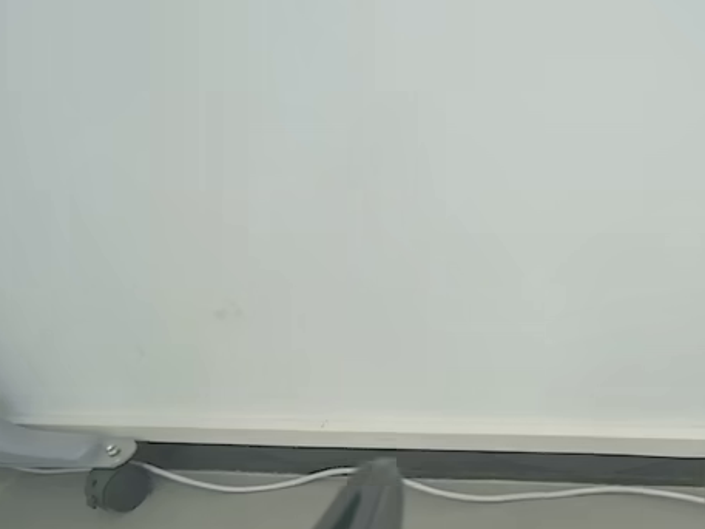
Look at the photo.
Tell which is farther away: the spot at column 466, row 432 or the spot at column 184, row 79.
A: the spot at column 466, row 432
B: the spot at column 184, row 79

A: the spot at column 466, row 432

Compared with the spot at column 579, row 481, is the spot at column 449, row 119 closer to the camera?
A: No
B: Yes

B: Yes

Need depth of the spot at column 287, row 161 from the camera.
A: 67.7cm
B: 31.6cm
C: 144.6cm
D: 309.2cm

A: 67.7cm

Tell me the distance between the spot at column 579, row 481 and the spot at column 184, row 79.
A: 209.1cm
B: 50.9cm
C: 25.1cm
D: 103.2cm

B: 50.9cm

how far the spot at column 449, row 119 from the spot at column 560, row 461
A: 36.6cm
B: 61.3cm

A: 36.6cm

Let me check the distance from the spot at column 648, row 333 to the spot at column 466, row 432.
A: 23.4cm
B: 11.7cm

A: 23.4cm

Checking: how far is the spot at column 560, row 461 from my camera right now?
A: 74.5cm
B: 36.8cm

A: 74.5cm

